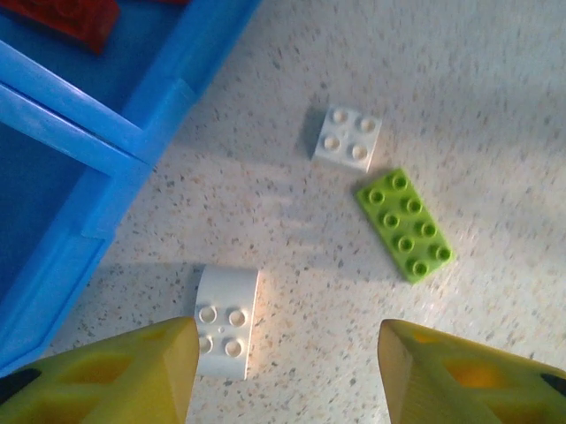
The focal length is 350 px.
A robot computes the horizontal offset from the red lego at pixel (x=87, y=21) to the lime green brick at pixel (x=398, y=214) in image pixels, with x increasing rightward. Is that offset positive or negative?
Positive
If you read the photo like a line of Hebrew text, does the lime green brick at pixel (x=398, y=214) come after or before the middle?
Before
Which way should I push the white lego at pixel (x=226, y=289) to get it closer to the red lego at pixel (x=87, y=21): left or right, from the camera's view?
Left
From which side should air be blown at the blue bin at pixel (x=89, y=121) to move it toward the photo's middle, right or left?
Left
